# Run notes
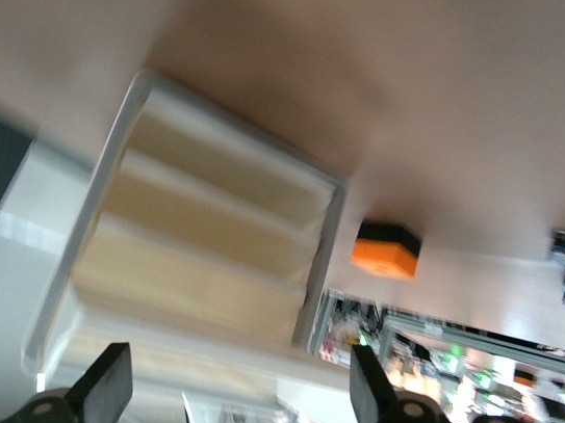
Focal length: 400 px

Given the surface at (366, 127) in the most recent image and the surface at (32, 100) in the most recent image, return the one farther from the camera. The surface at (32, 100) in the most recent image
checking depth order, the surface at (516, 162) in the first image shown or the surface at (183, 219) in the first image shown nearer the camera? The surface at (516, 162) in the first image shown
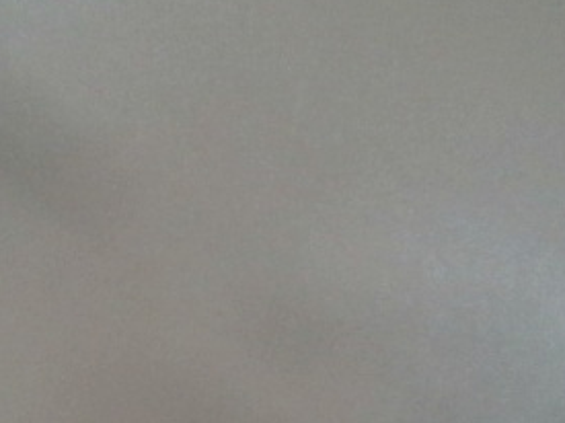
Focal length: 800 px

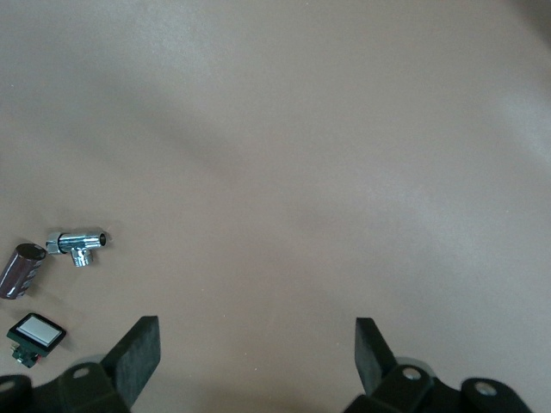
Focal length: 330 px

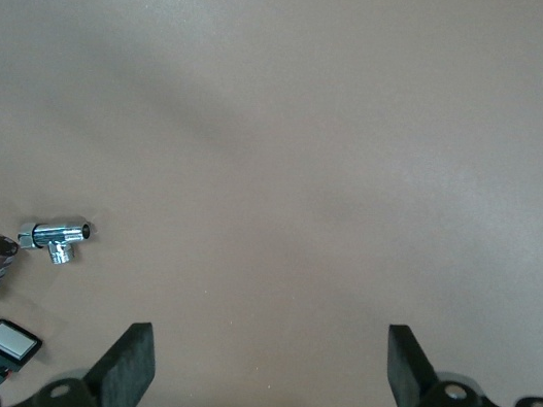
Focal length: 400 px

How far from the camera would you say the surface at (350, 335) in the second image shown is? Roughly 38.0 centimeters
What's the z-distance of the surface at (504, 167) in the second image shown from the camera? Roughly 37.8 centimeters
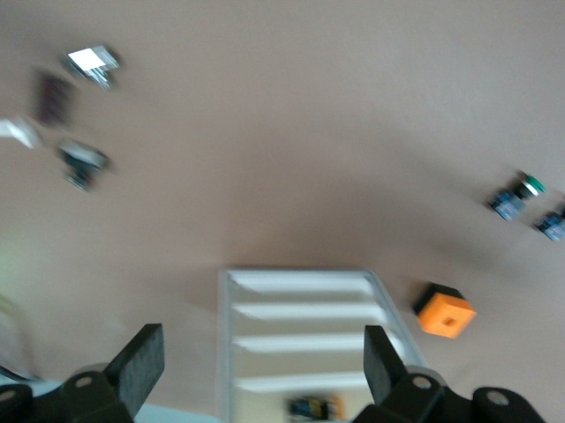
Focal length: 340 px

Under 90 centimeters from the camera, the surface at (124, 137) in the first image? Yes
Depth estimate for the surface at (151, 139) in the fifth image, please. Roughly 48.8 centimeters
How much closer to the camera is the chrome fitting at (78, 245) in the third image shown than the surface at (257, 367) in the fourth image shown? 5.8 centimeters
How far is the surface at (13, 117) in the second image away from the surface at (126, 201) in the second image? Roughly 6.3 centimeters
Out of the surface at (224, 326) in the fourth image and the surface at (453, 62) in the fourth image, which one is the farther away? The surface at (224, 326) in the fourth image
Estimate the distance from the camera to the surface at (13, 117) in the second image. Roughly 35.6 centimeters
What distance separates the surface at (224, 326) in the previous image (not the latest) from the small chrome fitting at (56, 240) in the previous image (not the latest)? Roughly 17.9 centimeters
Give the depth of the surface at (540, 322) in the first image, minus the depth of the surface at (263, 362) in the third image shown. 50.3 centimeters
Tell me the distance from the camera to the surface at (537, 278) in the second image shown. Roughly 38.5 centimeters
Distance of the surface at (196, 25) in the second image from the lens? Roughly 35.9 centimeters
